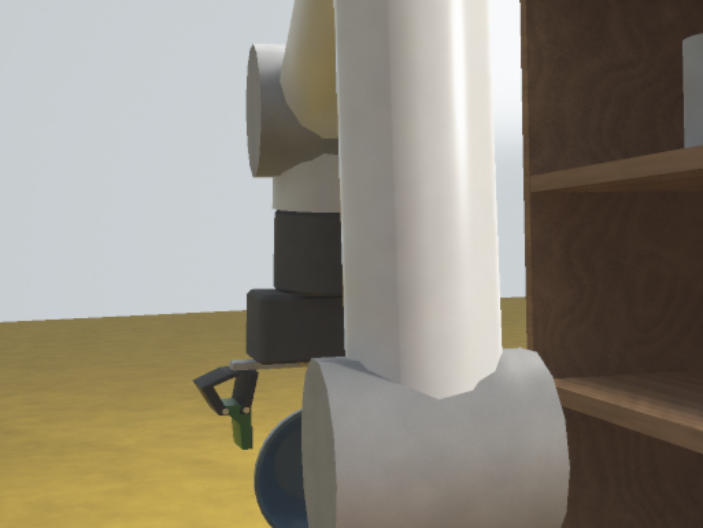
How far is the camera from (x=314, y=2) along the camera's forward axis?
0.60 meters

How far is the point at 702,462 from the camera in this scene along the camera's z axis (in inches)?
34.11

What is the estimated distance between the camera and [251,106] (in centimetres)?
77.4

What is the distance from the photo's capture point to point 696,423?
24.30 inches

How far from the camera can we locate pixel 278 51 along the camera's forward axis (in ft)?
2.43

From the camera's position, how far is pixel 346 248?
48.4cm
